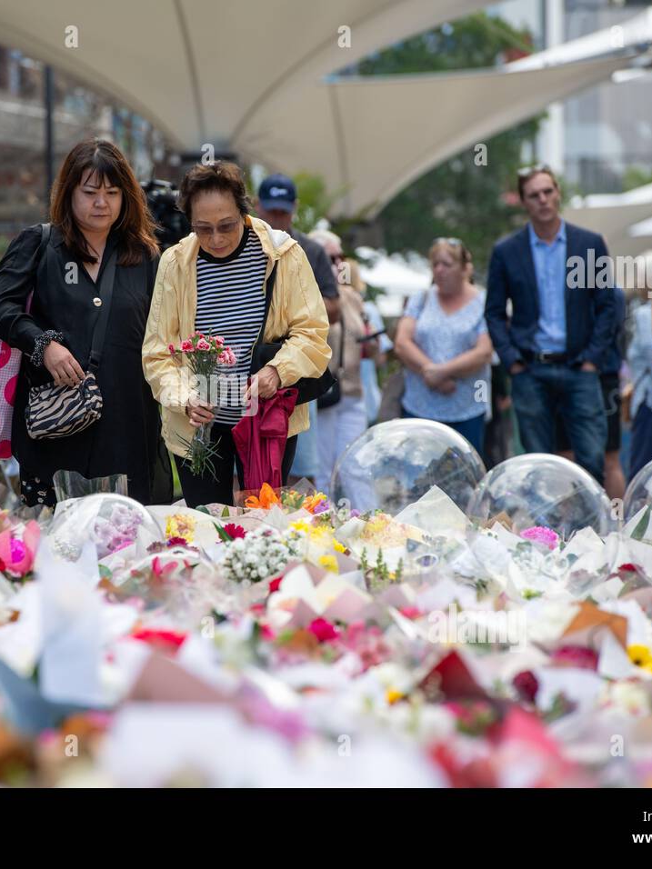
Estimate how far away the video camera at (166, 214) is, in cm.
784.0
